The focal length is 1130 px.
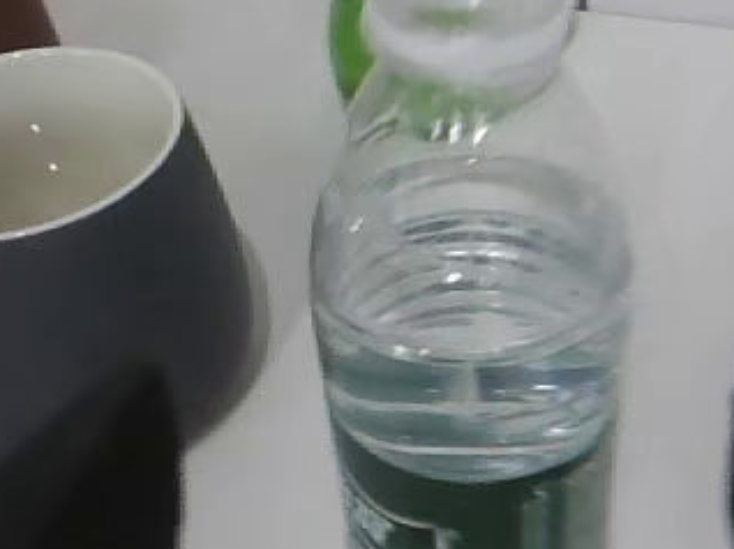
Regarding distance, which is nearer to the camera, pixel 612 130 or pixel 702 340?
pixel 702 340

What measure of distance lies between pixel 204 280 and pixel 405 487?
109 mm

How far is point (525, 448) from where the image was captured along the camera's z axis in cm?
17.3

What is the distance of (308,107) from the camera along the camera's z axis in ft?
1.283

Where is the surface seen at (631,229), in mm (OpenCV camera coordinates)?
(78, -13, 328)

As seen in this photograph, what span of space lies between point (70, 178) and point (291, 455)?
8.7 centimetres

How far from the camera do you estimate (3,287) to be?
0.236 m

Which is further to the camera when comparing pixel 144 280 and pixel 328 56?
pixel 328 56

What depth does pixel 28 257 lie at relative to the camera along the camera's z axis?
233 millimetres

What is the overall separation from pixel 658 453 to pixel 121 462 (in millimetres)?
184

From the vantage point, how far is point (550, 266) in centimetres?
16.2

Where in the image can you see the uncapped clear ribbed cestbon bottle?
(469, 298)

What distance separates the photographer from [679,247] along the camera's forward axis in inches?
12.61

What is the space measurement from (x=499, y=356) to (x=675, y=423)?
0.417 feet

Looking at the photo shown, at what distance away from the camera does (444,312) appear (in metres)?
0.163

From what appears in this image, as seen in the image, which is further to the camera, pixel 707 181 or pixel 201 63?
pixel 201 63

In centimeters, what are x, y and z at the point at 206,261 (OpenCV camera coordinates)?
(-3.7, -0.3, 27.0)

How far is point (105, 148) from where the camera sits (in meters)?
0.282
